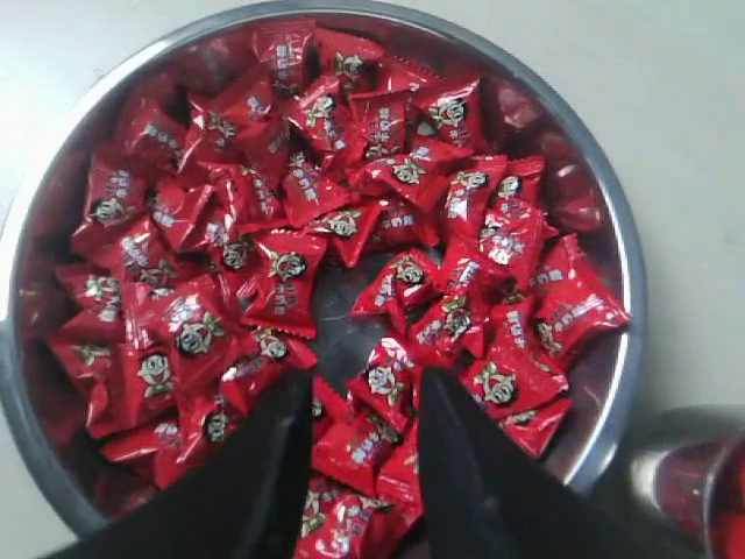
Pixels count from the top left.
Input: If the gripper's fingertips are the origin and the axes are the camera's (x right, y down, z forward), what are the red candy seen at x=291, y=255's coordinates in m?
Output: (-0.031, -0.032, 0.106)
